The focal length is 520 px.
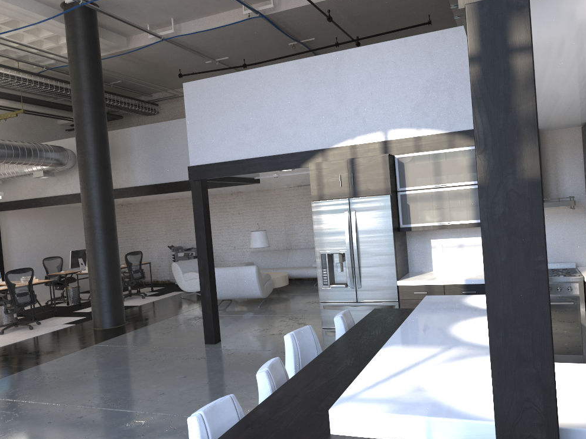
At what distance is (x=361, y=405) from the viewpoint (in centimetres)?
188

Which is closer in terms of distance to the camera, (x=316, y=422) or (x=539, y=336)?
(x=539, y=336)

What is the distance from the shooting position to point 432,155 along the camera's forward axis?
17.8 feet

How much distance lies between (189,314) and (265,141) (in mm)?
4122

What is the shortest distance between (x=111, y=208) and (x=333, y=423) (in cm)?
774

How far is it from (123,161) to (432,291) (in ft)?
22.3

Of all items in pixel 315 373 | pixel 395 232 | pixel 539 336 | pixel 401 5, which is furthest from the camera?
pixel 401 5

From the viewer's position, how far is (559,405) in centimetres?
173

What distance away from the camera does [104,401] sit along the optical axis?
502 centimetres

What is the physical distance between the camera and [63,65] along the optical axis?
11.2 m

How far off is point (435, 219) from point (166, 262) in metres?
10.3

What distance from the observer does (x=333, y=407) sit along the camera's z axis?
1.88 m

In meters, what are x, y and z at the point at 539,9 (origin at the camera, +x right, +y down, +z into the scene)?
(0.83, -0.70, 1.77)

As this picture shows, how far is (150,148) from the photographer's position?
964 centimetres

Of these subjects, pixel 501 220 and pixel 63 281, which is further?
pixel 63 281

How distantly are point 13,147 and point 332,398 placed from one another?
310 inches

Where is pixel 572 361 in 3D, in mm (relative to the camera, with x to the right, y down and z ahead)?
(2531, 1286, 4729)

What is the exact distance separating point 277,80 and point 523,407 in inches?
218

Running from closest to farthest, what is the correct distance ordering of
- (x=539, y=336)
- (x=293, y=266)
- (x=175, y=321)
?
1. (x=539, y=336)
2. (x=175, y=321)
3. (x=293, y=266)

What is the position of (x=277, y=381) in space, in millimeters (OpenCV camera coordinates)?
(-73, 789, 2537)

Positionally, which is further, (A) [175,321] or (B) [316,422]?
(A) [175,321]

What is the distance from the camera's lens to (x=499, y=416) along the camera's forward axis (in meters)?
1.43

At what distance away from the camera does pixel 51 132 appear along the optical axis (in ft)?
44.2
